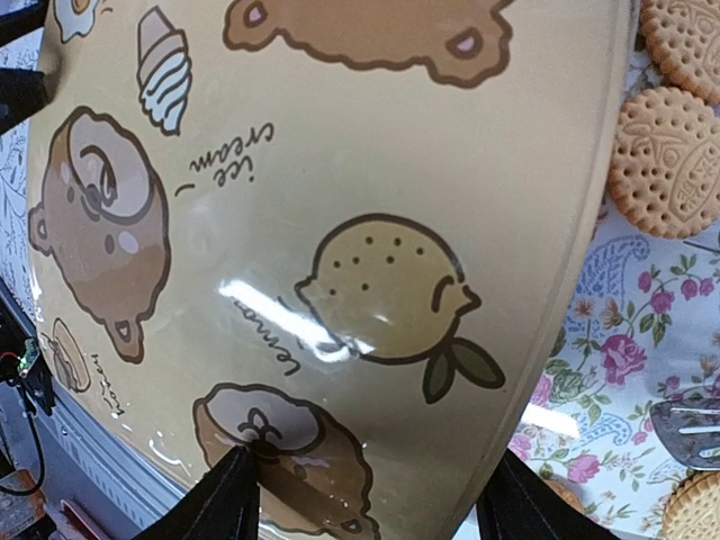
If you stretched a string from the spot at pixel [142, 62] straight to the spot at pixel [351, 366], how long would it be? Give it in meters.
0.094
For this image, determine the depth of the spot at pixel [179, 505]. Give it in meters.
0.063
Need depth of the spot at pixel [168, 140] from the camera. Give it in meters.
0.083
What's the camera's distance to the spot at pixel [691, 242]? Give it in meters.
0.094
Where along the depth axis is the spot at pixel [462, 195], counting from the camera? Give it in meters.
0.062
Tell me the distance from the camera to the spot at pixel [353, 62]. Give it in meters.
0.064
